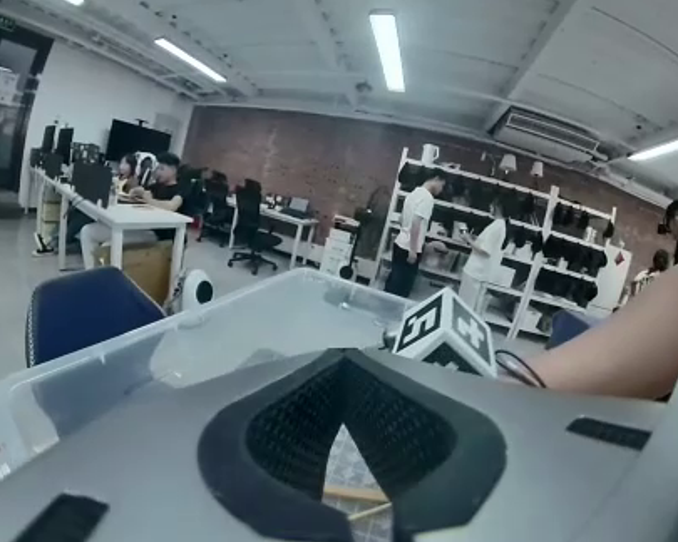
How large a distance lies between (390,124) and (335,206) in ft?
5.030

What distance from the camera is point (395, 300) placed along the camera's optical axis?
0.598m

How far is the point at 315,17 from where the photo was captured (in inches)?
61.96

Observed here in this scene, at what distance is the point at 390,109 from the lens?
10.590 ft

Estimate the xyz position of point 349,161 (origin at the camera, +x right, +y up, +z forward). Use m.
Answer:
(0.157, 1.675, 3.611)

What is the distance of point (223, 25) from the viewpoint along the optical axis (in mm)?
1901

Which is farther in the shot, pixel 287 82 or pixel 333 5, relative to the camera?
pixel 287 82

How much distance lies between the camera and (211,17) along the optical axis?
1739mm

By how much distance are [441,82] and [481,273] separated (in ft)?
7.537

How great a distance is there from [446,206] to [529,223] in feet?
3.521

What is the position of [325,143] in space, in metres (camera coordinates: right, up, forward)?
(-0.215, 2.018, 3.639)

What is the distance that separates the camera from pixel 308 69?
109.32 inches

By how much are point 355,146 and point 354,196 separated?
2.594 feet

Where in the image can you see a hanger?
(355, 497)

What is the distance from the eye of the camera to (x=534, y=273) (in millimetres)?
2644

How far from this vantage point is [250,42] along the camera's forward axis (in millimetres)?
2246

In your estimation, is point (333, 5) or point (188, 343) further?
point (333, 5)

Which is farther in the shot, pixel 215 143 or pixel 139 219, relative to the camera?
pixel 215 143
